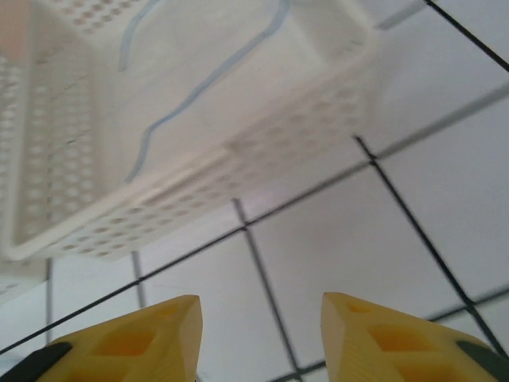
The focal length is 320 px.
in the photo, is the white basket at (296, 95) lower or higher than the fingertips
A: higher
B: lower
A
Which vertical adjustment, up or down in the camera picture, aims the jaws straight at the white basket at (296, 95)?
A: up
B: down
A
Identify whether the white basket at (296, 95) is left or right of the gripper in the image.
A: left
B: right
B
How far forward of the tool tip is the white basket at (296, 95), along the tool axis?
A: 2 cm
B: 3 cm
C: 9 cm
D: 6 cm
C
